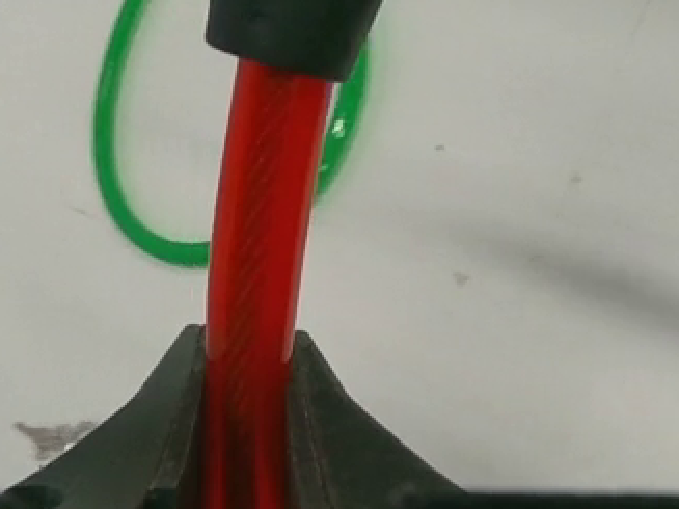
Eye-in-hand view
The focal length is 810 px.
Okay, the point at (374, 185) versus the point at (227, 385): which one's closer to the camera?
The point at (227, 385) sits closer.

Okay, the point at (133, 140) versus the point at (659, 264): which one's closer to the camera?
The point at (659, 264) sits closer.

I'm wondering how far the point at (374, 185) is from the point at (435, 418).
About 10.9 cm, straight-line.

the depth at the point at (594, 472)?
About 30.5 cm from the camera.

